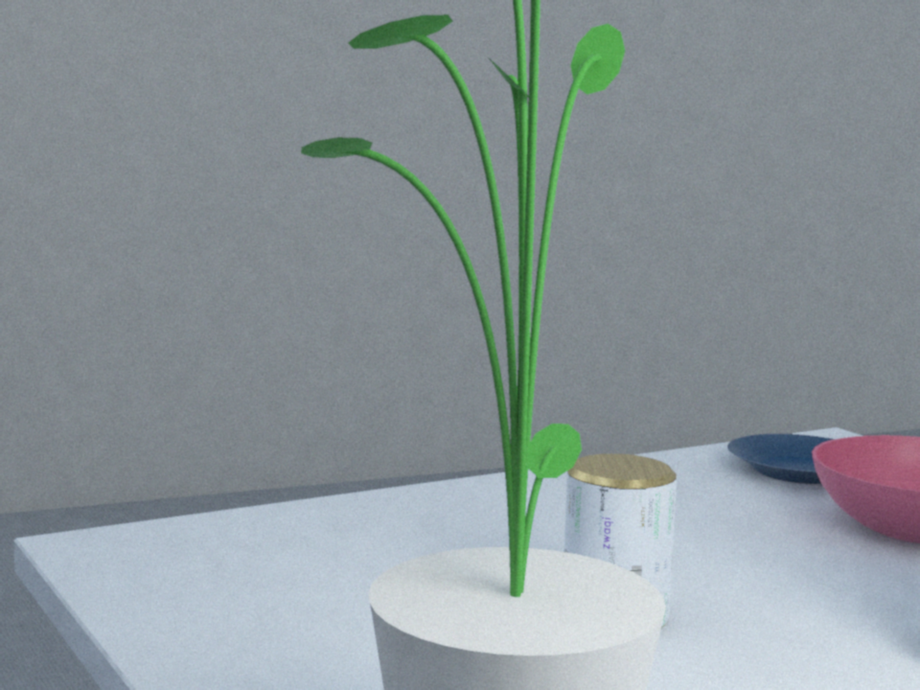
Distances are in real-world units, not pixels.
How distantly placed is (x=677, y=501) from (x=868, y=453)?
18.1cm

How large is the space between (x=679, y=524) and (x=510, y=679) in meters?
0.609

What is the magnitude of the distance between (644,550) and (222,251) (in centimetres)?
306.3

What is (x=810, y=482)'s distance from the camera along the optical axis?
1312 millimetres

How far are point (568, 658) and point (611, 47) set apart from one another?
317 mm

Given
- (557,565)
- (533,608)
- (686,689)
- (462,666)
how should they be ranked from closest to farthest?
(462,666) → (533,608) → (557,565) → (686,689)

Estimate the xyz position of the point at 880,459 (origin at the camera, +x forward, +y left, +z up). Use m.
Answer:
(1.261, -0.380, -0.103)

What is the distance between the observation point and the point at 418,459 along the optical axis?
13.818 ft

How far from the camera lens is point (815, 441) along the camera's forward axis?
4.621 feet

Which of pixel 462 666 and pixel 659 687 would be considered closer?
pixel 462 666

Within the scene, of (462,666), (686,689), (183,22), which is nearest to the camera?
(462,666)

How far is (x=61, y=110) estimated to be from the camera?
3621mm

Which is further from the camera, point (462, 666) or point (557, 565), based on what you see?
point (557, 565)

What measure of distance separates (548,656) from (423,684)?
6.0 cm

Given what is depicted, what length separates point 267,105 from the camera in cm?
383.4

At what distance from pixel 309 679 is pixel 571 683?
300 millimetres

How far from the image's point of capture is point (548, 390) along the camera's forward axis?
4.348 meters

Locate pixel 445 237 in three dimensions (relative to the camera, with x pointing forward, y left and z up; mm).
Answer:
(4115, 44, 318)

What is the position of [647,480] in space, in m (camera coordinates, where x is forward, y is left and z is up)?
(0.916, -0.123, -0.089)

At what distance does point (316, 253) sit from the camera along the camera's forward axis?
3.966 m

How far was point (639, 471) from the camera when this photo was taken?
0.933m

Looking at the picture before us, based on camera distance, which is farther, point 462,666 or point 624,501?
point 624,501

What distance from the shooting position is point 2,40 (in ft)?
11.593
